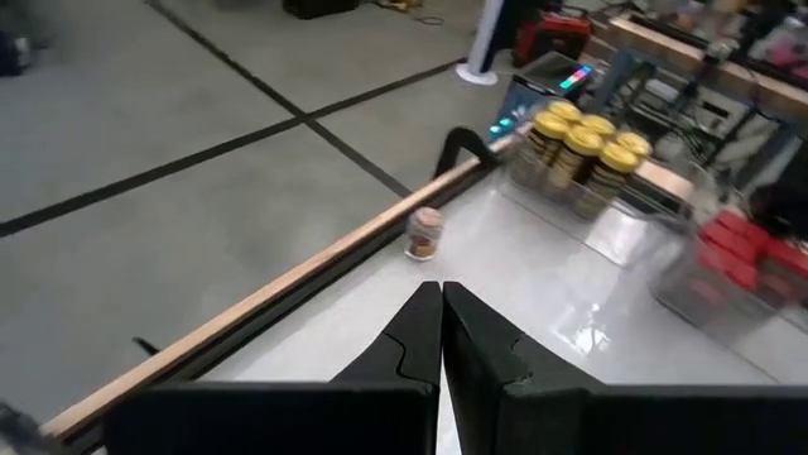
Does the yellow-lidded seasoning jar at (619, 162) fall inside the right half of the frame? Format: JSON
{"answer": "yes"}
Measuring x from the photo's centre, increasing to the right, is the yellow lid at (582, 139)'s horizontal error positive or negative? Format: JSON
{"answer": "positive"}
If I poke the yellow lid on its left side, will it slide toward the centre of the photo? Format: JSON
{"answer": "no"}
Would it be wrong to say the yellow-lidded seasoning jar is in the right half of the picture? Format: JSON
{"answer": "no"}
